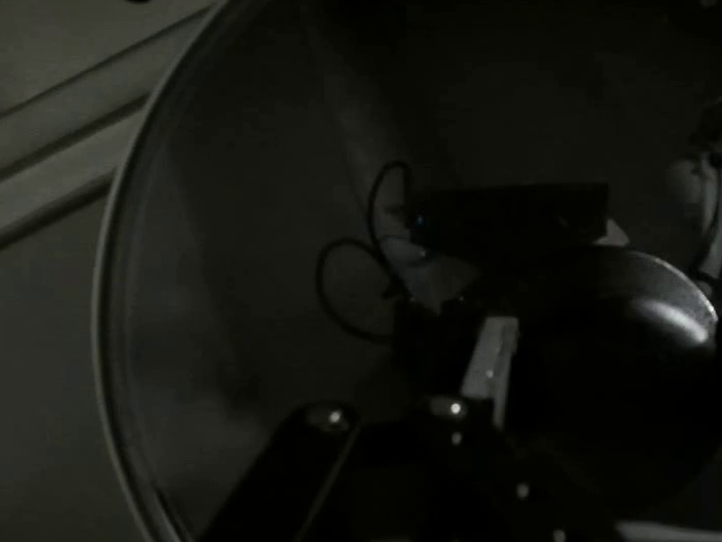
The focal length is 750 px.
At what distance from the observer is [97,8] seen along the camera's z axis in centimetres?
49.5

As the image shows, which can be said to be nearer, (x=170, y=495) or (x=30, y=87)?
(x=170, y=495)

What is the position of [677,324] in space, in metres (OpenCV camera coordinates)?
(0.063, 0.011, 0.144)

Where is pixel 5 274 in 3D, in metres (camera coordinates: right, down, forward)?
(-0.143, 0.001, 0.332)

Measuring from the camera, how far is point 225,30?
0.205m

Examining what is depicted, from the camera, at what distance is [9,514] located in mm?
345

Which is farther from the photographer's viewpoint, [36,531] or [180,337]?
[36,531]

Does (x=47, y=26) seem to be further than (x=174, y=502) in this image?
Yes

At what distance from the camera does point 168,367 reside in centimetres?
21.8

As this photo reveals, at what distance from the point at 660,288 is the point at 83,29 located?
0.444 meters

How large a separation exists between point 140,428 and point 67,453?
5.65 inches

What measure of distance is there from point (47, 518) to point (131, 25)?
0.299m

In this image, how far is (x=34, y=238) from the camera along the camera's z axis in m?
0.329

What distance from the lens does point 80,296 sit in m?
0.330

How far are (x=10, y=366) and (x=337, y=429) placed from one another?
0.260m

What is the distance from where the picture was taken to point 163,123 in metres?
0.210

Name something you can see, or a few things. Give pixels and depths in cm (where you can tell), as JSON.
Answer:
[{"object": "round dark knob", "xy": [626, 369], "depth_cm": 14.5}, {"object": "glass lid", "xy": [554, 132]}]

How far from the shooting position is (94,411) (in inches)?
13.20
